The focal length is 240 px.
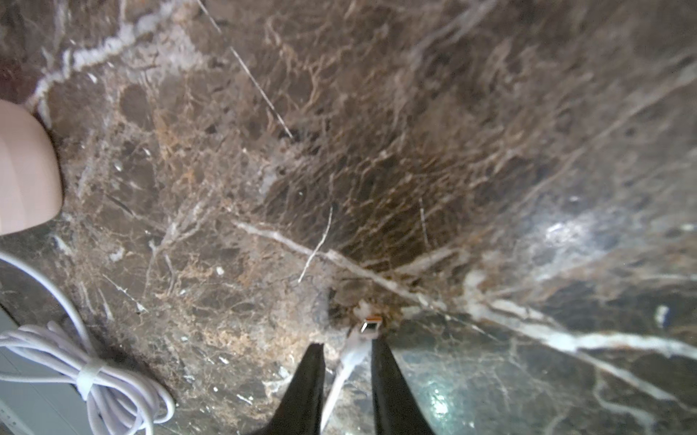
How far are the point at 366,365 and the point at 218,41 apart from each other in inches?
5.00

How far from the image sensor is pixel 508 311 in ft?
0.263

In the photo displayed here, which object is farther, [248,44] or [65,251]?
[65,251]

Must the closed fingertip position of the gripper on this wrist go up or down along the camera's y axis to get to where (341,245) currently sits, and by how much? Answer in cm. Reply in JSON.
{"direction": "up", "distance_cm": 4.1}

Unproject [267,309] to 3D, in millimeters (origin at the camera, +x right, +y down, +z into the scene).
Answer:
(-37, 40, 113)

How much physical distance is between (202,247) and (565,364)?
0.146 meters

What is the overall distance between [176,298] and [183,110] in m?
0.092

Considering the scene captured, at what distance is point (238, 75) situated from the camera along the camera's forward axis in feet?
0.264

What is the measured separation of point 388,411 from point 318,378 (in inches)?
1.08

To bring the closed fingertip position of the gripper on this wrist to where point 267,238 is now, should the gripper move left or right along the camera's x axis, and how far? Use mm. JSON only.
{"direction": "left", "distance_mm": 33}

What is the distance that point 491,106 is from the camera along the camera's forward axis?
64 millimetres

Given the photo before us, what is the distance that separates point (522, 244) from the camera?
7.2 cm

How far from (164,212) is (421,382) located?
0.435 ft

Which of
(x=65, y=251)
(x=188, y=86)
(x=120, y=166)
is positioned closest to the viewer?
(x=188, y=86)

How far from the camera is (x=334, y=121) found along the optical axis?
0.251 ft

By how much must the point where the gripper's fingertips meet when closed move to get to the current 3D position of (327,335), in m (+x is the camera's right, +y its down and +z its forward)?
(-0.009, -0.002, 0.012)

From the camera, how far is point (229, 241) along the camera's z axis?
106 millimetres

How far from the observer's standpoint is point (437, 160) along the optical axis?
0.072m

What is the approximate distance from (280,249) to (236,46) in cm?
6.7

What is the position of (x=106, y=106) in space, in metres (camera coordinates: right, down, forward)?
(-0.100, -0.043, 0.101)

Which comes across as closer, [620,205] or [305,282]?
[620,205]

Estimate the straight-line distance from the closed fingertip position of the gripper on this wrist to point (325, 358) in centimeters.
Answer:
2.3

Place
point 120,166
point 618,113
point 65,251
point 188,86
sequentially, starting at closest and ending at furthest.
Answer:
1. point 618,113
2. point 188,86
3. point 120,166
4. point 65,251

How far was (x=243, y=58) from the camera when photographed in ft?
0.257

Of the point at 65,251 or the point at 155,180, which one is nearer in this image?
the point at 155,180

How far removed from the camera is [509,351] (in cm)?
8.5

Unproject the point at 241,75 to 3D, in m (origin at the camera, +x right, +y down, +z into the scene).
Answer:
(-0.035, -0.043, 0.080)
